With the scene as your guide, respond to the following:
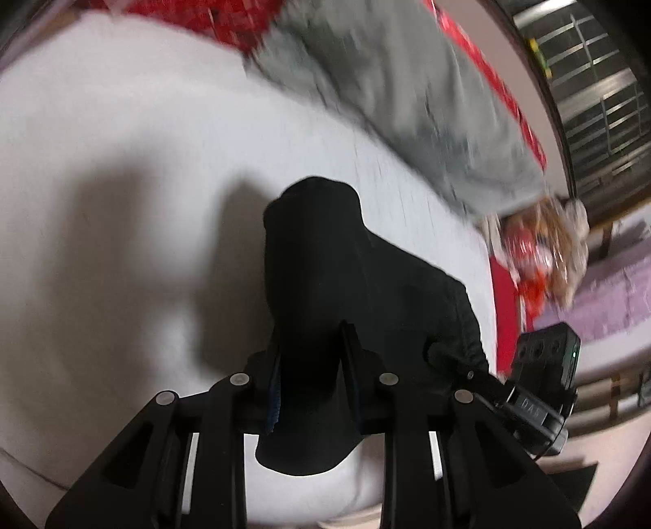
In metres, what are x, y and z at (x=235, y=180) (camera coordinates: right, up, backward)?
(-0.071, 0.079, -0.209)

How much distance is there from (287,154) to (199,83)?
0.489ft

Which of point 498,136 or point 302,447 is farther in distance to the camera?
point 498,136

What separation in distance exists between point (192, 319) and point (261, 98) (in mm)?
278

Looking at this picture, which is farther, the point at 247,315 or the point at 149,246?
the point at 247,315

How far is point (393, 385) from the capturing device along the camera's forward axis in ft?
0.236

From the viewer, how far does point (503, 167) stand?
366 millimetres

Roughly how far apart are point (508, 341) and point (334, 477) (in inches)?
31.85

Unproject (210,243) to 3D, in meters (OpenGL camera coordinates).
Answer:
(-0.079, 0.019, -0.180)

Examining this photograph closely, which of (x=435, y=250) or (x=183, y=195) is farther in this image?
(x=435, y=250)

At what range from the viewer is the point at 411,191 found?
413 millimetres

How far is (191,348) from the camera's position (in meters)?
0.151

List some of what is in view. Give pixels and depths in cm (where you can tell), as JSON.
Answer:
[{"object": "bags", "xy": [541, 248]}, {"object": "grey pillow", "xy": [407, 101], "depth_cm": 30.4}, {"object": "white bed", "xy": [121, 162], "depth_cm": 14.8}, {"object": "folded black pants", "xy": [325, 265]}, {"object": "red bedding", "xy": [228, 20]}]

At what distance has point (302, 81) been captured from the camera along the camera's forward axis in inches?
11.84

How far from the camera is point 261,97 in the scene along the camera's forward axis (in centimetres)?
26.9

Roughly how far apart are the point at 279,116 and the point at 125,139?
7.37 inches

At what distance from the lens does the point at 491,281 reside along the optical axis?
58.8 centimetres

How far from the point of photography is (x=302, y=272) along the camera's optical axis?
115mm
